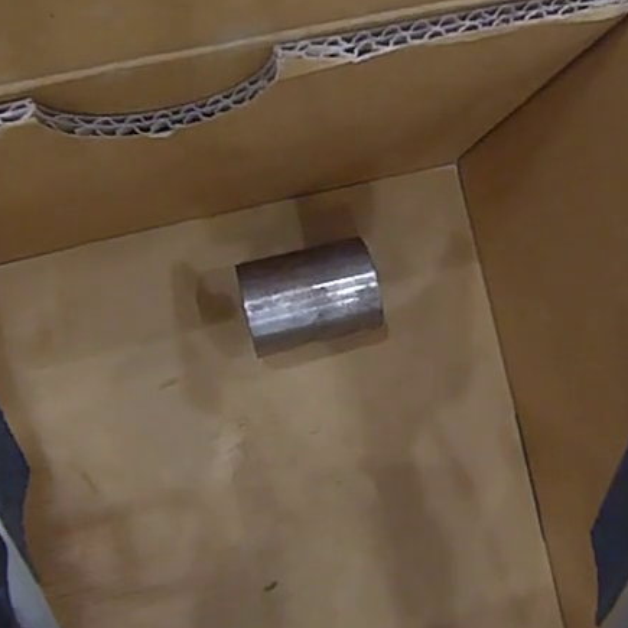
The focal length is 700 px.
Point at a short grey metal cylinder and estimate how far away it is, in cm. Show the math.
Location: (312, 299)
Edges: (241, 311), (378, 282)
Size in the image = √((378 - 241)² + (311 - 282)²) = 140 px
Real size ≈ 5.2 cm
Depth = focal length × real size / size in the image = 700 × 5.2 / 140 = 26.0 cm
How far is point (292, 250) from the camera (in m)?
0.293
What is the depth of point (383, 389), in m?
0.297
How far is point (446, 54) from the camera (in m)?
0.161
